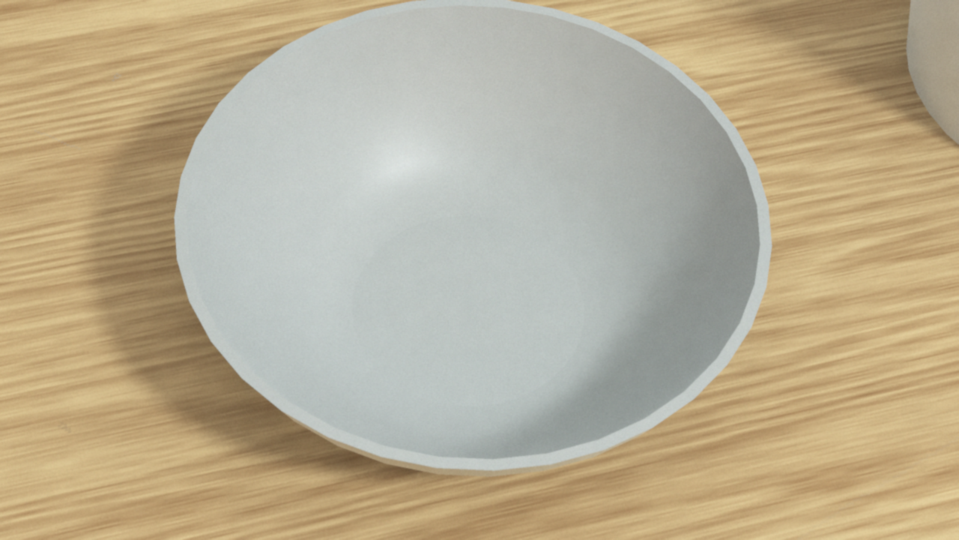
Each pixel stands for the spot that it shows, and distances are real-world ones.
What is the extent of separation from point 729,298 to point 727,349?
1.05 inches

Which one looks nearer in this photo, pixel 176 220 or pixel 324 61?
pixel 176 220

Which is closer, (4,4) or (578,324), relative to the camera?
(578,324)

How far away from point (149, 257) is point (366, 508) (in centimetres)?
10.1

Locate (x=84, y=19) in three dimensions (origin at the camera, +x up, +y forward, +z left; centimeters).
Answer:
(7.7, 56.1, 12.2)

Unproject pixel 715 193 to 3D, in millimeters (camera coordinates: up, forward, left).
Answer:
(20, 486, -63)

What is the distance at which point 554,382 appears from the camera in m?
0.484

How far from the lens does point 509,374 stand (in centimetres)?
48.5

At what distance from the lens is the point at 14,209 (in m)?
0.516

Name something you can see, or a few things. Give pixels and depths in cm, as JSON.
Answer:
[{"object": "bowl", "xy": [473, 235], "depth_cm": 51.2}]

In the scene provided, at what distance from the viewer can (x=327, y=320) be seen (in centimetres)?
49.2

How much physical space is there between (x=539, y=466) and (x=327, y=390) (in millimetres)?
75

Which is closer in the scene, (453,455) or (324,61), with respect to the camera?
(453,455)

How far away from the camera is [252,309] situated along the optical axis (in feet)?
1.553

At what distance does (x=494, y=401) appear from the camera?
48.0 cm

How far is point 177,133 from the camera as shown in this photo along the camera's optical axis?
0.535 m

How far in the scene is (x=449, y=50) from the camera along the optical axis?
513mm

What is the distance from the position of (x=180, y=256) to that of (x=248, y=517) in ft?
0.225
